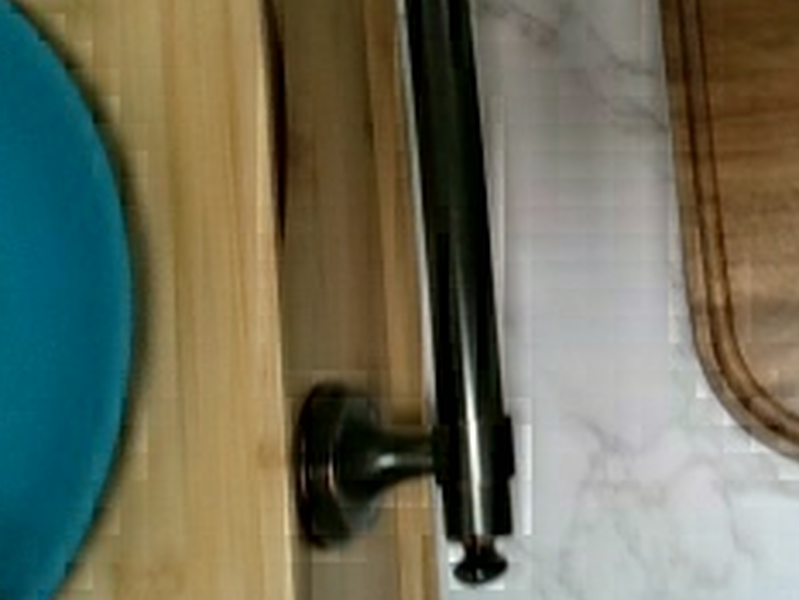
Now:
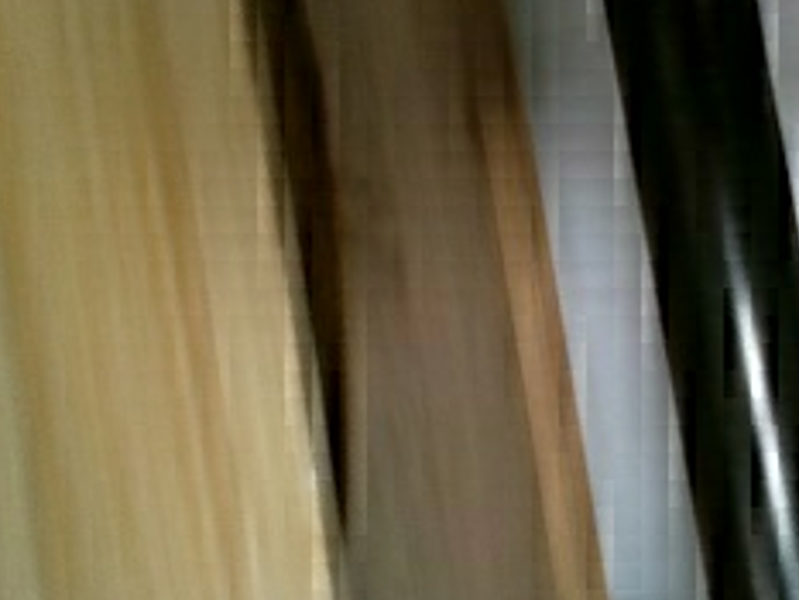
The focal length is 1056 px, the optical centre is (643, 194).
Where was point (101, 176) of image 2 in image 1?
[206, 117]
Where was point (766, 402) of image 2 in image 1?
[458, 235]
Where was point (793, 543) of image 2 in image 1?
[463, 291]
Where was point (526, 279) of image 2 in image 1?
[392, 210]
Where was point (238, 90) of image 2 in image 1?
[257, 91]
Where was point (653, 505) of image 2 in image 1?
hidden
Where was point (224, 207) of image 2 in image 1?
[249, 130]
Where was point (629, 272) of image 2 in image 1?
hidden
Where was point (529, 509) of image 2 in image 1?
[378, 318]
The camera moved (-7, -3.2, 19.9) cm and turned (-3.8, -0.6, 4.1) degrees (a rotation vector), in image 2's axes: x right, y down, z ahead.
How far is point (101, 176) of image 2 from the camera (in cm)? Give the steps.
Match in image 1: (206, 117)
Lens distortion: small
Without the rotation = (206, 117) rotated by (3.8, 0.6, -4.1) degrees = (209, 78)
Disparity in x = 209 - 101 = 108 px
Pixels from centre = 209 - 643 = -434 px
Depth = (focal length · move right - pixels from centre · move ahead) / disparity = (1056 · (-7) - (-434) · 19.9) / 108 = (-7392 - (-8636.6)) / 108 = 1244.6 / 108 = 11.5 cm
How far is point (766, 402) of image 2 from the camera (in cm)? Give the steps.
Match in image 1: (458, 235)
Lens distortion: small
Without the rotation = (458, 235) rotated by (3.8, 0.6, -4.1) degrees = (470, 178)
Disparity in x = 470 - 766 = -296 px
Pixels from centre = 470 - 643 = -173 px
Depth = (focal length · move right - pixels from centre · move ahead) / disparity = (1056 · (-7) - (-173) · 19.9) / (-296) = (-7392 - (-3442.7)) / (-296) = -3949.3 / (-296) = 13.3 cm
